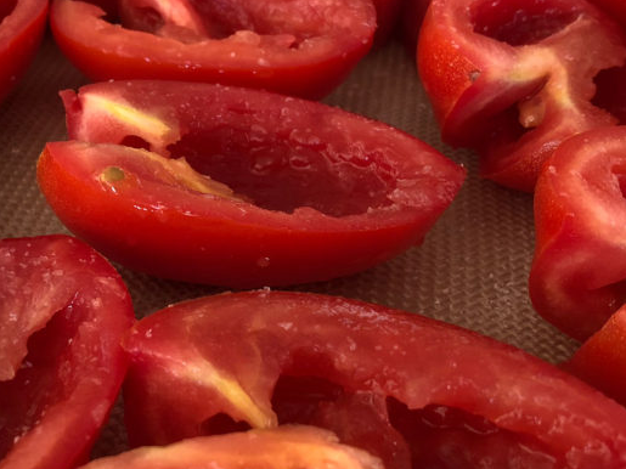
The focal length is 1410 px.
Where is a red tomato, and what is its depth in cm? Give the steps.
Position in the image: (240, 182)
Opposite edges: (38, 168), (449, 201)
Size in pixels = √((449 - 38)² + (201 - 168)²) = 412 px
True size ≈ 7.2 cm
Distance from the camera = focal length · true size / size in pixels = 1410 · 7.2 / 412 = 24.6 cm
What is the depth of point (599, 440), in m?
0.198
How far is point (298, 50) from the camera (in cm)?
27.5
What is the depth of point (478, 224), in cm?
26.9
